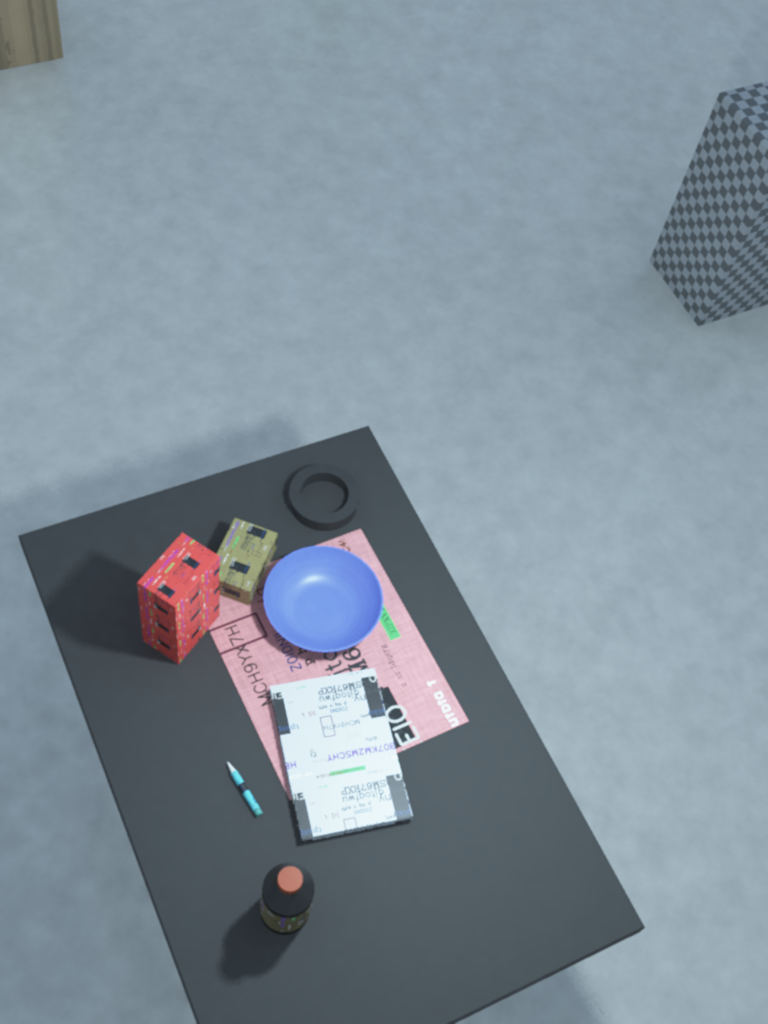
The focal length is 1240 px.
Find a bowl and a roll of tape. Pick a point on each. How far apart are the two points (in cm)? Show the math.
Bowl: at (323, 598), depth ≈ 185.9 cm
Roll of tape: at (322, 518), depth ≈ 191.2 cm
Offset across the image ≈ 11.9 cm
Depth offset = 191.2 - 185.9 = 5.3 cm
Total distance = √(offset across the image² + depth offset²) = √(11.9² + 5.3²) = 13.0 cm
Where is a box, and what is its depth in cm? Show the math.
Pixel: (244, 559)
Opposite edges: (225, 596), (258, 526)
Size in pixels = √((258 - 225)² + (596 - 526)²) = 77 px
True size ≈ 11.6 cm
Depth = focal length × true size / size in pixels = 1240 × 11.6 / 77 = 186.8 cm
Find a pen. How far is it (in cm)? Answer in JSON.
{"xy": [245, 791], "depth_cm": 168.3}
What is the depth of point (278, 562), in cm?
183.9
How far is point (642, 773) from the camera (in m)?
2.456
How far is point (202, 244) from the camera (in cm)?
307.2
